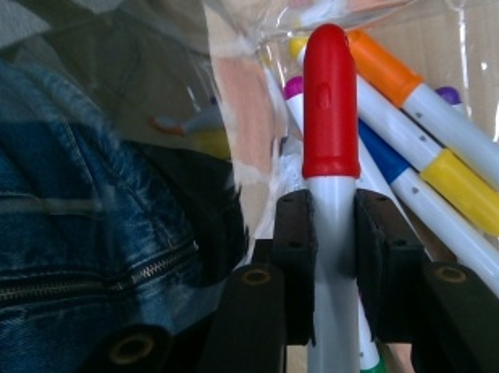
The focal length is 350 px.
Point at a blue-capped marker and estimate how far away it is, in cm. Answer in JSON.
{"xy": [478, 255], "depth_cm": 15.8}
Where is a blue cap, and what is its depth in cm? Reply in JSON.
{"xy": [391, 163], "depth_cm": 16.5}
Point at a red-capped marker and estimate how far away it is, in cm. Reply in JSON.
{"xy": [341, 338], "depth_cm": 8.5}
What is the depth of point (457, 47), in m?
0.173
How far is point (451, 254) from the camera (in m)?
0.177
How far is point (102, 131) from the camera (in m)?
0.250
